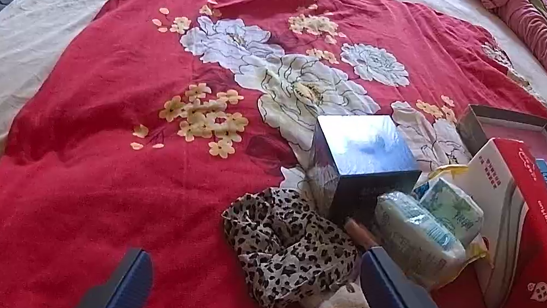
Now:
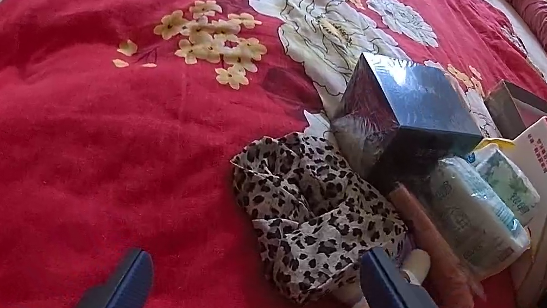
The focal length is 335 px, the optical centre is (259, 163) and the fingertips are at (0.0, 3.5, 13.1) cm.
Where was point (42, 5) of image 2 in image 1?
[69, 101]
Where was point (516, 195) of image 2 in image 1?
[460, 214]
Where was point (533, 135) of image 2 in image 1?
[483, 157]
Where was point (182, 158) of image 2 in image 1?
[187, 215]
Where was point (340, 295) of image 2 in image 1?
[304, 304]
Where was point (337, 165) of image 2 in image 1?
[301, 209]
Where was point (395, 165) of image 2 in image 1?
[352, 203]
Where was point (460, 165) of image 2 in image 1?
[397, 198]
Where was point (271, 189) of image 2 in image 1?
[249, 233]
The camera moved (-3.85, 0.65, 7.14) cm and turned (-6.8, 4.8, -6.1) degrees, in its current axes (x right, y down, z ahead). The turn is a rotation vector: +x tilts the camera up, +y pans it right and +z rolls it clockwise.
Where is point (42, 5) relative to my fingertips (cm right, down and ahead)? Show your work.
Match in image 1: (69, 101)
Lens distortion: too large to triangulate
Estimated depth ≈ 21.2 cm
Right of the camera ≈ -18.0 cm
Down from the camera ≈ -13.1 cm
From the fingertips = (right, down, depth) - fingertips = (-18.0, -13.1, 21.2) - (0.0, 3.5, 13.1) = (-18.0, -16.6, 8.1) cm
Is that point where the fingertips would close? no
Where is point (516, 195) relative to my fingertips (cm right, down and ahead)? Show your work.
Match in image 1: (460, 214)
Lens distortion: too large to triangulate
Estimated depth ≈ 18.0 cm
Right of the camera ≈ 17.8 cm
Down from the camera ≈ 2.2 cm
From the fingertips = (right, down, depth) - fingertips = (17.8, 2.2, 18.0) - (0.0, 3.5, 13.1) = (17.8, -1.3, 4.9) cm
Is that point where the fingertips would close? no
